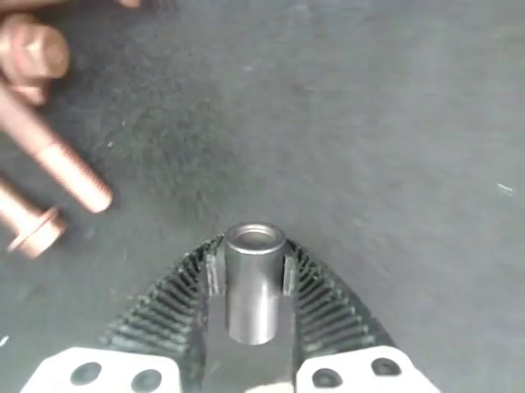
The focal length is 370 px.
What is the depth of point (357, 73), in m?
0.118
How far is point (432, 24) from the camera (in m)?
0.110
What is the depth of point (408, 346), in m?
0.182
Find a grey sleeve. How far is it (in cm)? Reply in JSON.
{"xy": [253, 286], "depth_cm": 11.5}
